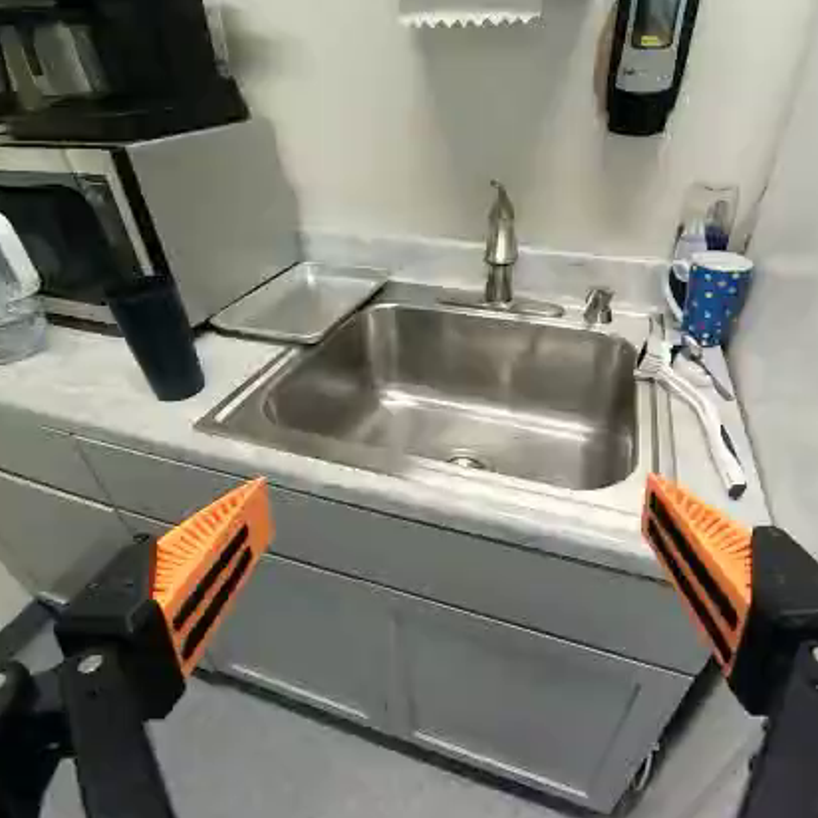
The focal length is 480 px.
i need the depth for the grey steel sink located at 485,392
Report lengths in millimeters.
1007 mm
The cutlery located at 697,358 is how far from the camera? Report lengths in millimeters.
790 mm
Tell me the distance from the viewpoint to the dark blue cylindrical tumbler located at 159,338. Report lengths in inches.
26.2 in
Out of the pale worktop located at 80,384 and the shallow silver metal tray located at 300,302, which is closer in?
The pale worktop
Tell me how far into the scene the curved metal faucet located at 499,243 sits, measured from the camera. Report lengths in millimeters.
881 mm
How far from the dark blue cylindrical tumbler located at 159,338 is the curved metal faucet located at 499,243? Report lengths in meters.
0.577 m
